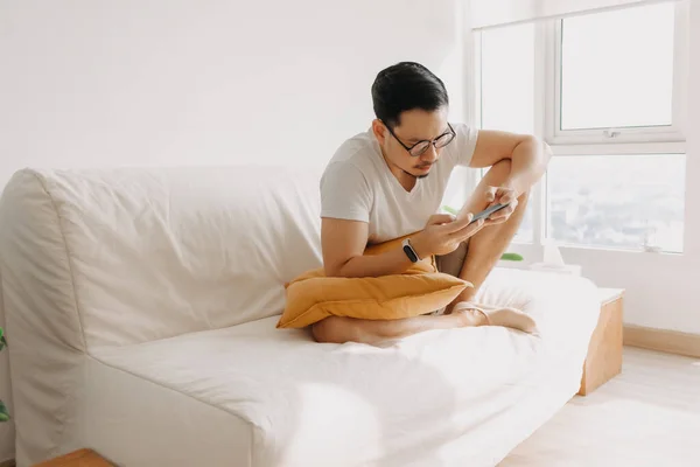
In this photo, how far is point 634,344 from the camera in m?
3.19

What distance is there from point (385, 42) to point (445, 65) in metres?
0.51

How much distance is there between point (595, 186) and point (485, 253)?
147 centimetres

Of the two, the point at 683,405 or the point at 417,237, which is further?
the point at 683,405

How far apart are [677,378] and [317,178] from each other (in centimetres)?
163

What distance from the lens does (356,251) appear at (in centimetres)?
186

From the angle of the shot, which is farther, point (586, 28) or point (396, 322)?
point (586, 28)

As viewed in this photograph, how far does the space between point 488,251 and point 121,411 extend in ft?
3.94

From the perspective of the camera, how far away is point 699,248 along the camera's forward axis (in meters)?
2.98

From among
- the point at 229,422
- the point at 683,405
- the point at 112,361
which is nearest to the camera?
the point at 229,422

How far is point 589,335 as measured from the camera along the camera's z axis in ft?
7.44

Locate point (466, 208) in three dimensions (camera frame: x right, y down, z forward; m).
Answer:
(0.35, -0.07, 2.04)

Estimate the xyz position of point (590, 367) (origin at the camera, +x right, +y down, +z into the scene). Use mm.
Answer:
(901, 500, 2553)

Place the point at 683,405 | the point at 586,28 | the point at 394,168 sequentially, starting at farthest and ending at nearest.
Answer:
the point at 586,28 → the point at 683,405 → the point at 394,168

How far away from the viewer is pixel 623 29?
3242mm

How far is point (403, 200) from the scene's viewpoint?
79.8 inches

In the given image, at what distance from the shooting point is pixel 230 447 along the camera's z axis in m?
1.24

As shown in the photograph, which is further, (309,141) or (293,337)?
(309,141)

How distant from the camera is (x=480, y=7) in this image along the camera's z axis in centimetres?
366

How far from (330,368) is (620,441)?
3.73ft

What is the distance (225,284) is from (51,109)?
714 mm

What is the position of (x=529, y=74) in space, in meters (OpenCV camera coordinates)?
(0.94, -0.84, 3.59)

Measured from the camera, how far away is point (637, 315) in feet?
10.5
